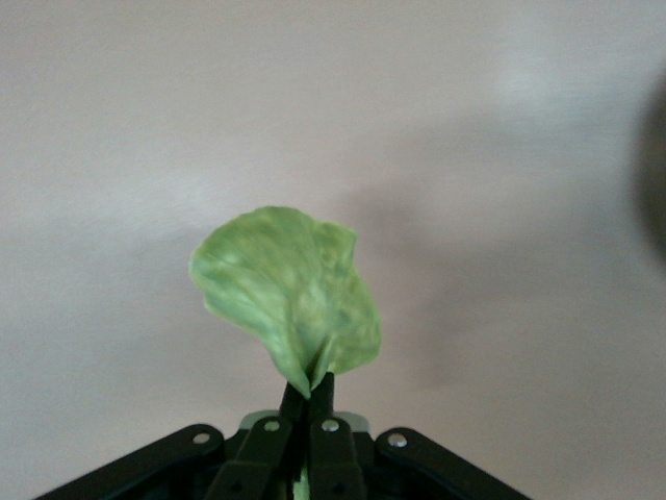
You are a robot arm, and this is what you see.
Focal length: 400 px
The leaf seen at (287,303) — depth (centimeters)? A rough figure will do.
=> 13
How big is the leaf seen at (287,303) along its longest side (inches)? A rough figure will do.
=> 3
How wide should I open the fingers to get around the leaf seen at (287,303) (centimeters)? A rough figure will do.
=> 5
